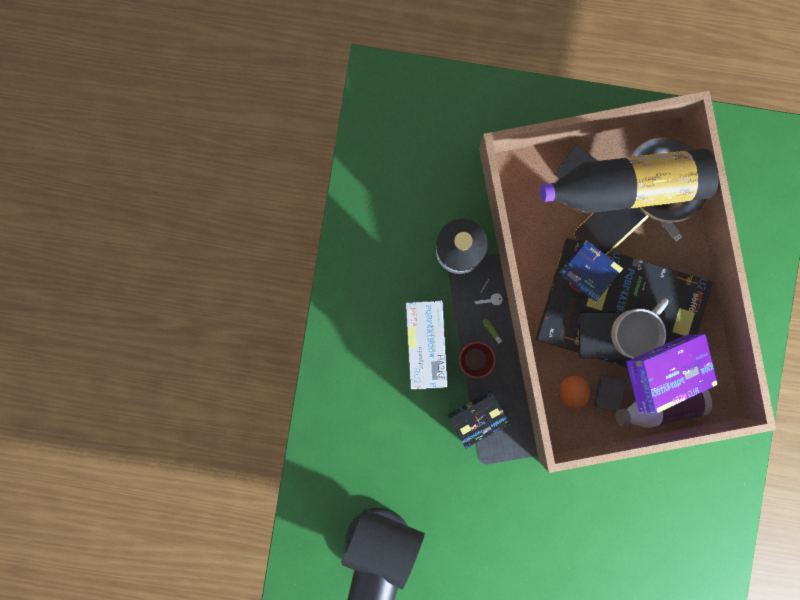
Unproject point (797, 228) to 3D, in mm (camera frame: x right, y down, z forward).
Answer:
(747, -134, 2911)

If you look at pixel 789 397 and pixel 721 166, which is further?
pixel 789 397

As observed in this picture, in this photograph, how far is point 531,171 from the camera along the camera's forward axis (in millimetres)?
2917

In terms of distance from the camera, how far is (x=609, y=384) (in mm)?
2863

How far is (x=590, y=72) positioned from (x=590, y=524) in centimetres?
118.4

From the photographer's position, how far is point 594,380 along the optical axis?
2.906m

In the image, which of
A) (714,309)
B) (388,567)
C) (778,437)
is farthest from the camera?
(778,437)

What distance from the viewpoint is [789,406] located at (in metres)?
3.579

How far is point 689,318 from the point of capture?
9.356ft

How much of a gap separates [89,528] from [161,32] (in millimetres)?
1166

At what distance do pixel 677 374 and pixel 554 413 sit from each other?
0.299 m

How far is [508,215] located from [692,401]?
19.08 inches

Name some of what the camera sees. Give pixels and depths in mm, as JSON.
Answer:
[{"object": "bottle", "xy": [636, 181], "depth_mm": 2645}]

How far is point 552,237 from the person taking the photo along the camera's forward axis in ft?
9.559

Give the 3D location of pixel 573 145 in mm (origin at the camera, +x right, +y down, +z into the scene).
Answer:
(327, -291, 2917)

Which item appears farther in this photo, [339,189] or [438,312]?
[339,189]

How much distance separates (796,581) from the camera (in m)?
3.568

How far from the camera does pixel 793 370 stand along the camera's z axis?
3.581 metres
